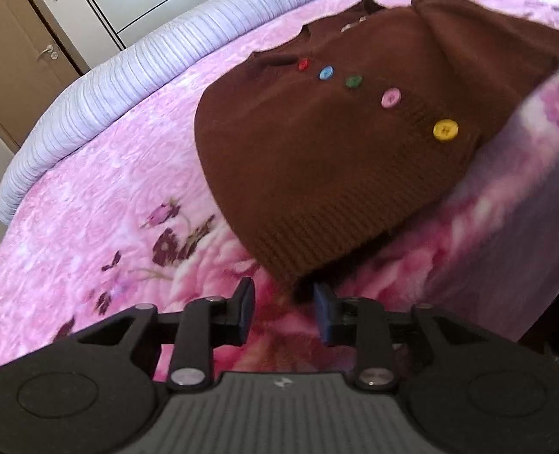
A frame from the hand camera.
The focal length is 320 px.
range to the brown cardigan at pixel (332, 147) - 8.1 inches
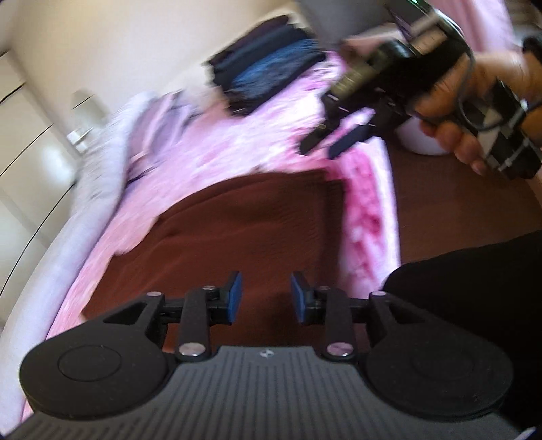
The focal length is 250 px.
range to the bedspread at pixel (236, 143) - 21.5 inches
